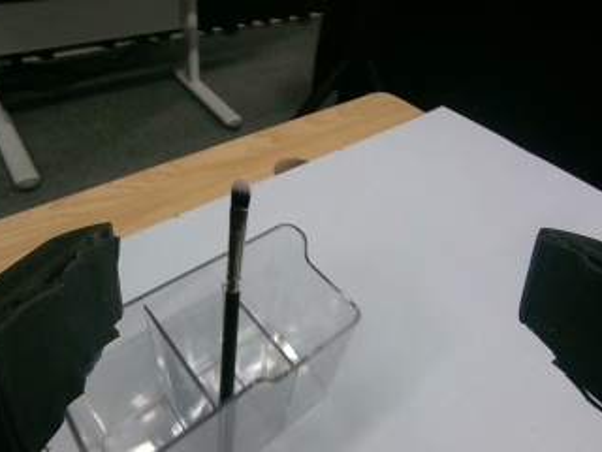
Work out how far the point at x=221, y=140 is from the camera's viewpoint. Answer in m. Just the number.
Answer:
1.501
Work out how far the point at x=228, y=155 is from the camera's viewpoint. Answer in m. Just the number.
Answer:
0.456
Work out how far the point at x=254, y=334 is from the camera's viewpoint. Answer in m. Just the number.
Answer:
0.201
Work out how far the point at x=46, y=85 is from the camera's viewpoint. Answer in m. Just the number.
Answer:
1.605
